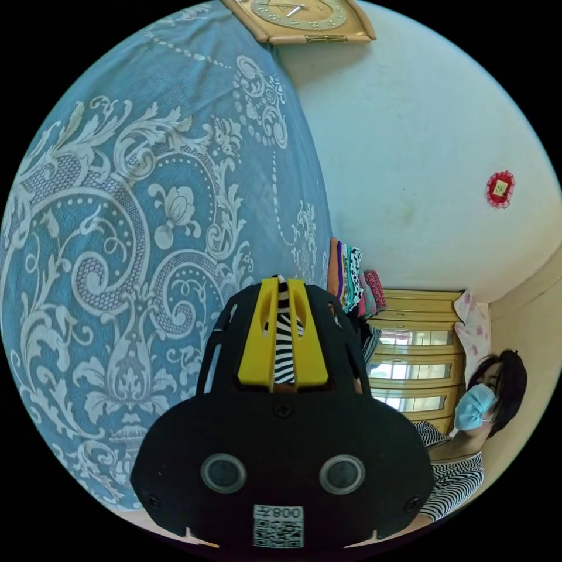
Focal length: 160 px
What's the range from the camera to the point at (398, 302)?
1) 101.3 in 2) 172.4 in
1

What is the depth value of the point at (280, 141)?
1) 17.7 in 2) 38.7 in
1

How much distance lies between the point at (345, 183) and the point at (280, 141), point to point?
1) 16.9 in 2) 35.7 in
2

What's the 3D distance the point at (175, 223) to the point at (178, 306)?
1) 3.0 in 2) 4.6 in 3) 6.9 in 4) 10.5 in
2

